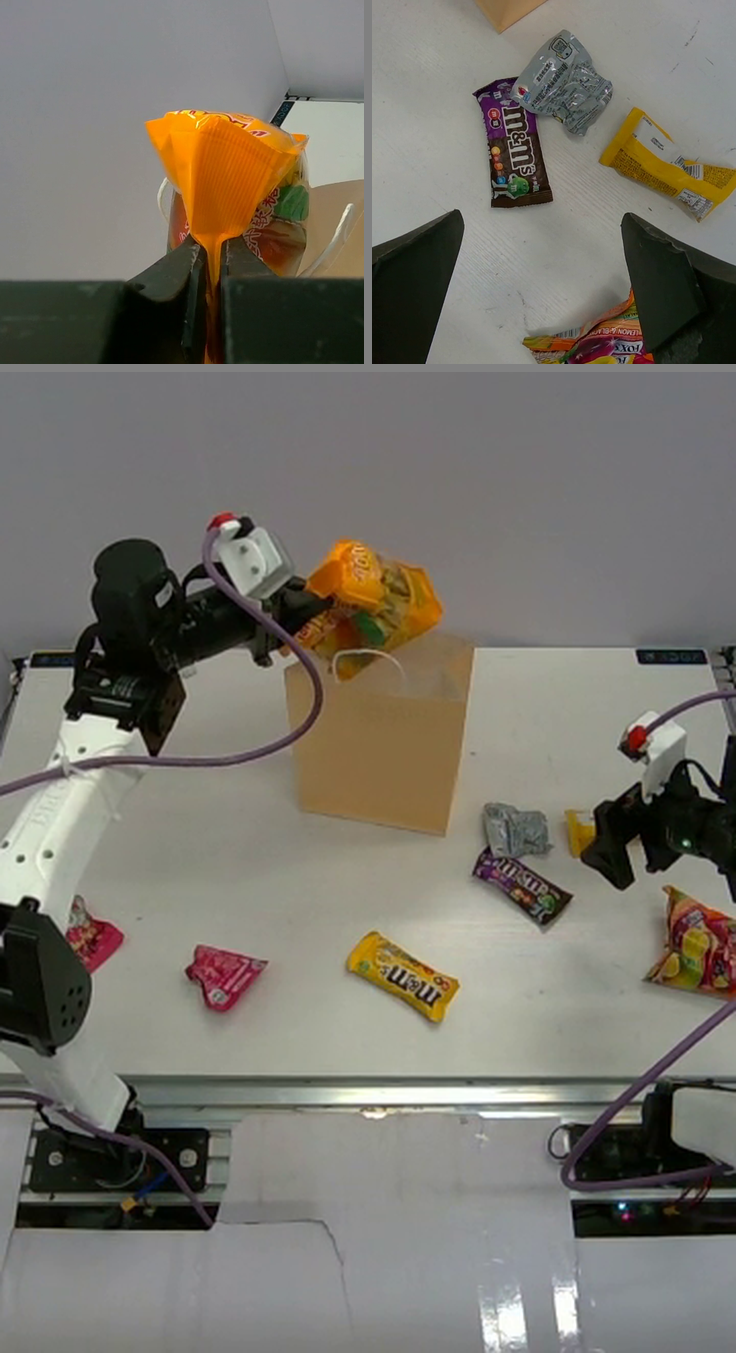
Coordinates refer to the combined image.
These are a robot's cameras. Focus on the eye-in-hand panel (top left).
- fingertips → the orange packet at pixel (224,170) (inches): 1.6
